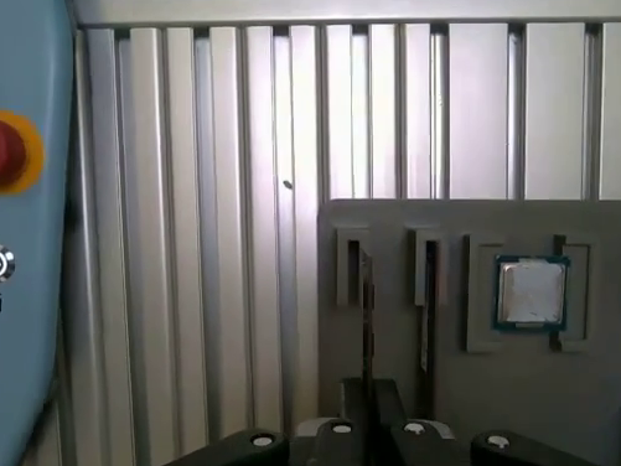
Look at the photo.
depth to pixel [265, 208] = 10.0in.
camera depth of pixel [559, 141] = 9.7in.
pixel [222, 180] depth estimate = 10.0in.
